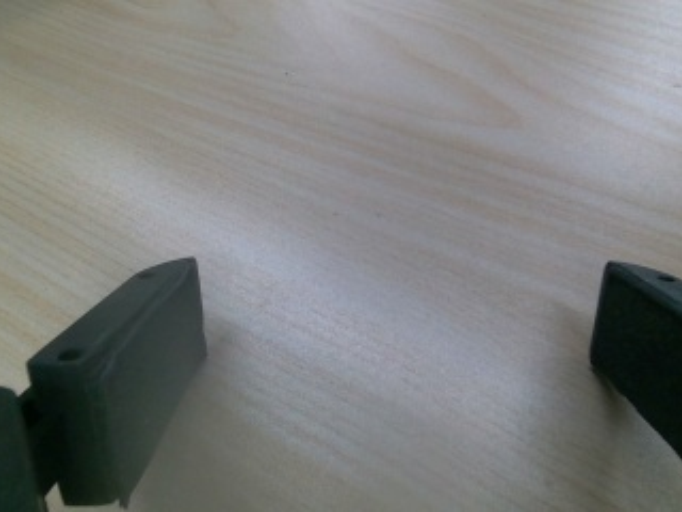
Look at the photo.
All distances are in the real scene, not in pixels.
need distance the point at (380, 474) to the point at (544, 387)
Use a full sentence.
=> Measured point to point, the point at (380, 474) and the point at (544, 387) are 3.9 centimetres apart.
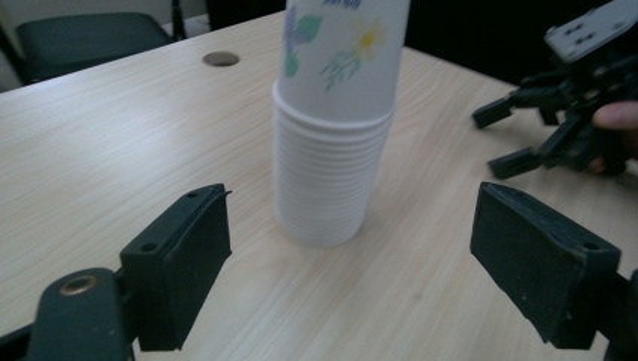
need distance the point at (179, 115) to the point at (190, 14)
Use a full sentence.
=> Measured point to point, the point at (179, 115) and the point at (190, 14) are 161.7 centimetres apart.
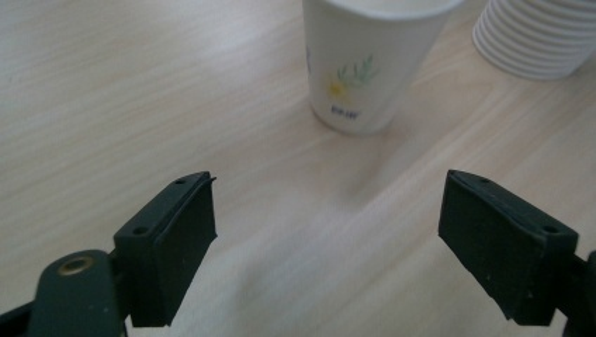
need distance the point at (425, 120) to the point at (20, 111)
Use a full sentence.
=> Measured point to point, the point at (425, 120) and the point at (20, 111) are 24.6 centimetres apart.
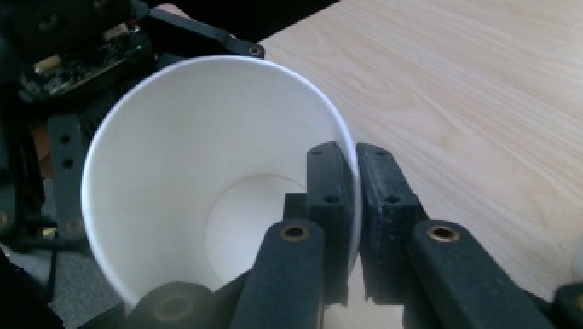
need distance the point at (553, 179) to the point at (363, 169)
Use a full sentence.
=> Measured point to point, the point at (553, 179) and the point at (363, 169) are 18.6 centimetres apart.
